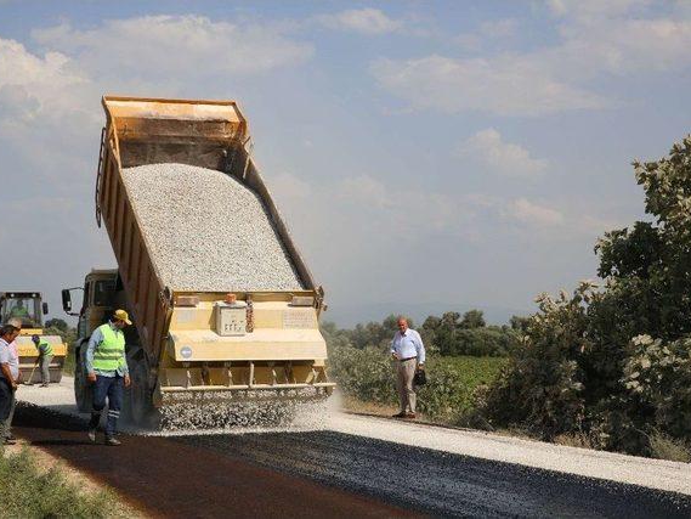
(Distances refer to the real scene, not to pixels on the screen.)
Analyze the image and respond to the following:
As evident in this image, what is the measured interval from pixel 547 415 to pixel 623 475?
559 cm

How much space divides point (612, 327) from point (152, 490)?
29.3 feet

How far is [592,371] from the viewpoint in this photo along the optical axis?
54.9ft

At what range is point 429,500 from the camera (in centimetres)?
924

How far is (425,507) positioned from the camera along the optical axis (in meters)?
8.87

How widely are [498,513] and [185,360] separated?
6253 millimetres

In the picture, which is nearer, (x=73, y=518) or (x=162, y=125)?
(x=73, y=518)

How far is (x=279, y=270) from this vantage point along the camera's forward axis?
15529 millimetres

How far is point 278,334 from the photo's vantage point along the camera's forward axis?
14.7 meters

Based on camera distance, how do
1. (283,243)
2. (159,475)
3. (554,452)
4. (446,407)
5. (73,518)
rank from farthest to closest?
1. (446,407)
2. (283,243)
3. (554,452)
4. (159,475)
5. (73,518)

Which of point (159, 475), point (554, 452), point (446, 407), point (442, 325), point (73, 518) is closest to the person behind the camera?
point (73, 518)

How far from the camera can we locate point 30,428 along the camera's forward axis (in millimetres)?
15403

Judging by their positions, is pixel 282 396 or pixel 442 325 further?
pixel 442 325

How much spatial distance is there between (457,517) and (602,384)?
28.5ft

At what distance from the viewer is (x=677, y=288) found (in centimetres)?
1615

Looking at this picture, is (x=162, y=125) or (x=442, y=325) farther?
(x=442, y=325)

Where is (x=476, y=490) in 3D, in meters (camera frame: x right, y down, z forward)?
(1.16, 2.05, 9.77)

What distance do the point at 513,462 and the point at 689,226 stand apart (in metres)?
5.79

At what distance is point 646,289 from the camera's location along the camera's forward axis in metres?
16.4

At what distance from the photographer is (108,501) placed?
838 centimetres

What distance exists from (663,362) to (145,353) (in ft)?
22.7

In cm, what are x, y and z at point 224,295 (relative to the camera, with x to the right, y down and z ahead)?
(-160, 48, 1446)

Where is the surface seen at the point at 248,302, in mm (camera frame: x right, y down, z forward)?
(-1289, 564, 14580)
